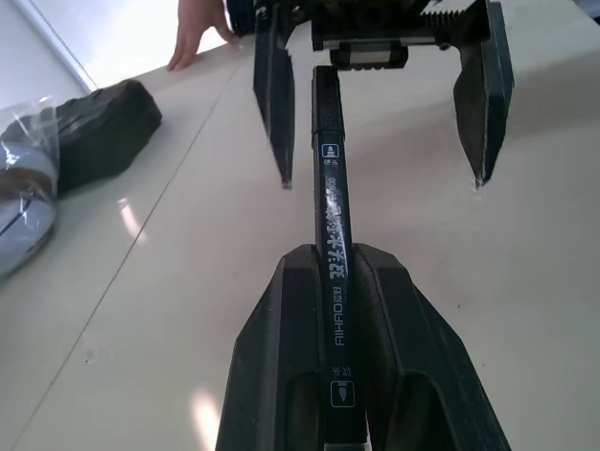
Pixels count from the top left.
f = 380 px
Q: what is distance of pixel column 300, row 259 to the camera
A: It's 8.3 cm away.
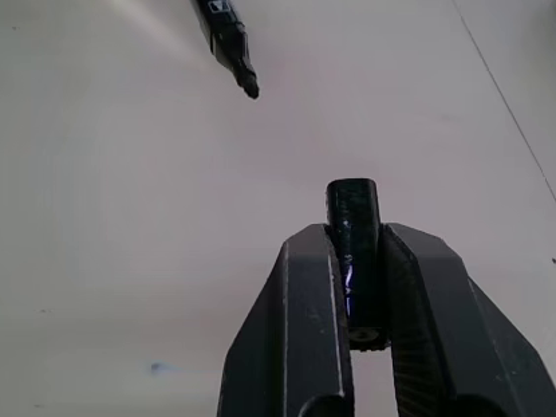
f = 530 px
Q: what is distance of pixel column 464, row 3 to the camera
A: It's 36.6 cm away.
